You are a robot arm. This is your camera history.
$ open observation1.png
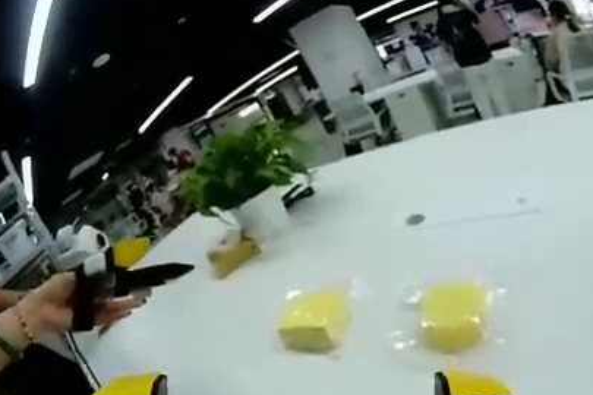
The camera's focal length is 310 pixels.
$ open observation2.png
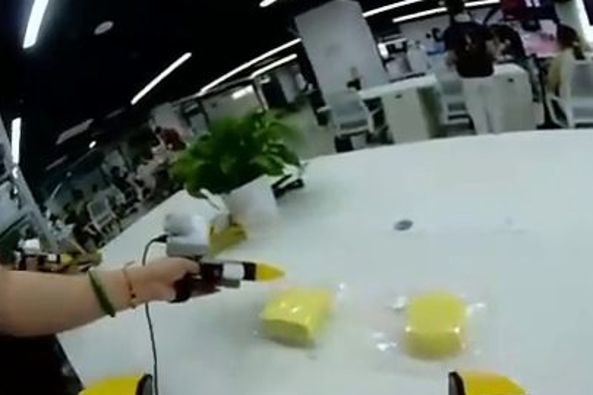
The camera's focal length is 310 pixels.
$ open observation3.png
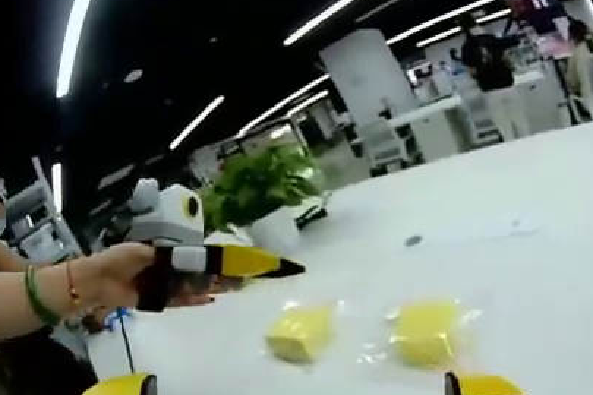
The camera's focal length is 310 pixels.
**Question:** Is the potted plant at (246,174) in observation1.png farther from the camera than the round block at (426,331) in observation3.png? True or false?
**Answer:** true

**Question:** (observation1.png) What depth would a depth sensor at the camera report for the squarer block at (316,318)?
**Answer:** 0.414 m

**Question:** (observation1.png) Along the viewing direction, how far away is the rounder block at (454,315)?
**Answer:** 0.298 m

